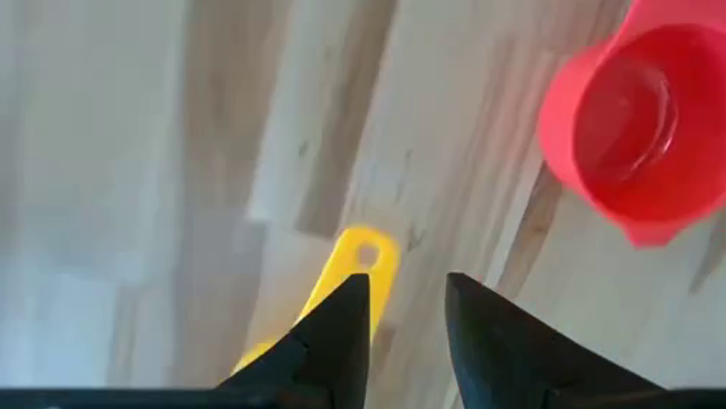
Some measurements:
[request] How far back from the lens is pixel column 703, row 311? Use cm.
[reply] Around 24.8 cm.
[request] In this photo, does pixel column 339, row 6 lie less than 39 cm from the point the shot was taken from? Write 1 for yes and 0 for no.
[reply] 1
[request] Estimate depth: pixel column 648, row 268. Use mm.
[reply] The depth is 240 mm.
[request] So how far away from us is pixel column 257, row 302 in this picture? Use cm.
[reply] It's about 23.9 cm away.
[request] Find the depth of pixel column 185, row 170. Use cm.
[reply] Depth: 22.1 cm.
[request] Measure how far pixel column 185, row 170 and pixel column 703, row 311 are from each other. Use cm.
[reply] Around 28.3 cm.
